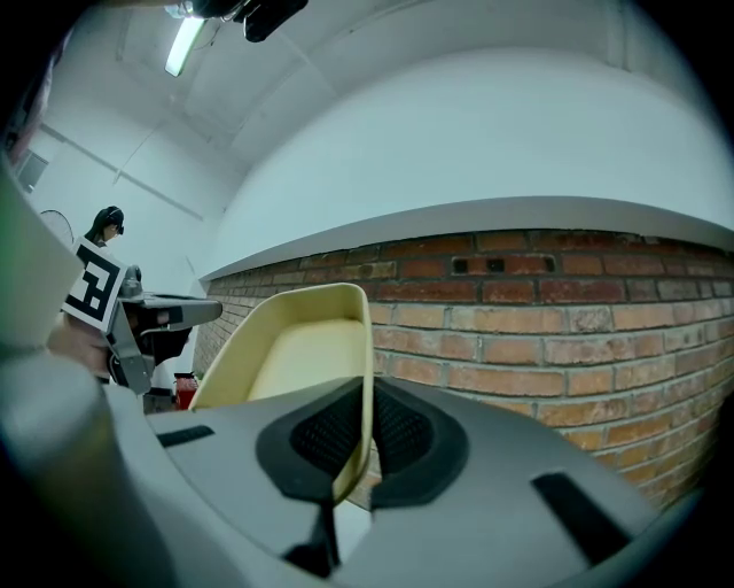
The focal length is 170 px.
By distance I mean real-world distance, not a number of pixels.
The segment joining the spot at (463, 267) and the spot at (337, 247) has a length of 33 cm.
The segment joining the spot at (229, 292) and the spot at (265, 366) has a length of 126 cm.
Measured point to point, the spot at (474, 223) and the spot at (296, 195) are 56 cm apart.
The camera is separated from the spot at (474, 223) by 29 cm.
